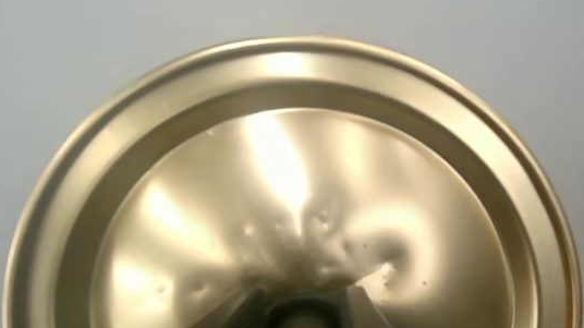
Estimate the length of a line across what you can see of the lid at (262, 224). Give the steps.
True span ≈ 16.4 cm
Edges: (25, 210), (572, 244)
Span in the image = √((572 - 25)² + (244 - 210)²) = 548 px
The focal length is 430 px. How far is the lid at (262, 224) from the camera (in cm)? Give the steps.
Depth = focal length · true span / span in the image = 430 · 16.4 / 548 = 12.9 cm
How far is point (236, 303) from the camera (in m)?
0.113
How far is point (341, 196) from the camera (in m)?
0.134
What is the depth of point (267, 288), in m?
0.134
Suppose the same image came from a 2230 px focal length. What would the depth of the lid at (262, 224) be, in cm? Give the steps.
Depth = focal length · true span / span in the image = 2230 · 16.4 / 548 = 66.7 cm
